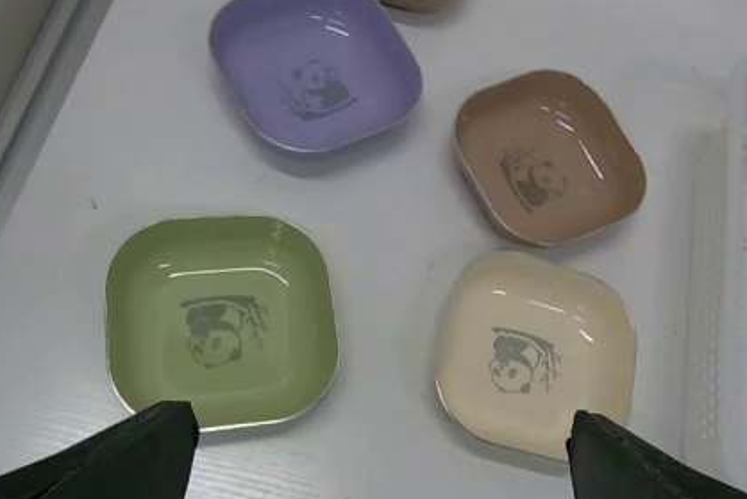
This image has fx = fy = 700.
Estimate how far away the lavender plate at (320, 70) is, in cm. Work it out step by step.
Physical size ≈ 13.6 cm
Opposite edges: (239, 101), (391, 22)
Apparent size = √((391 − 239)² + (101 − 22)²) = 171 px
Distance from the camera = focal length × physical size / apparent size = 700 × 13.6 / 171 = 55.7 cm
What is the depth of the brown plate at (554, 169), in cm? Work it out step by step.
Physical size ≈ 13.9 cm
Opposite edges: (510, 80), (587, 235)
Apparent size = √((587 − 510)² + (235 − 80)²) = 173 px
Distance from the camera = focal length × physical size / apparent size = 700 × 13.9 / 173 = 56.2 cm
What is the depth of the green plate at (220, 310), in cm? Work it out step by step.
Physical size ≈ 14.5 cm
Opposite edges: (108, 328), (333, 319)
Apparent size = √((333 − 108)² + (328 − 319)²) = 225 px
Distance from the camera = focal length × physical size / apparent size = 700 × 14.5 / 225 = 45.1 cm
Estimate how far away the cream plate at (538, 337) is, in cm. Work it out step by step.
Physical size ≈ 14.9 cm
Opposite edges: (444, 331), (630, 381)
Apparent size = √((630 − 444)² + (381 − 331)²) = 193 px
Distance from the camera = focal length × physical size / apparent size = 700 × 14.9 / 193 = 54.0 cm
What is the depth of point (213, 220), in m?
0.471
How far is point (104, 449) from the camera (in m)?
0.111
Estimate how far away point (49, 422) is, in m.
0.438
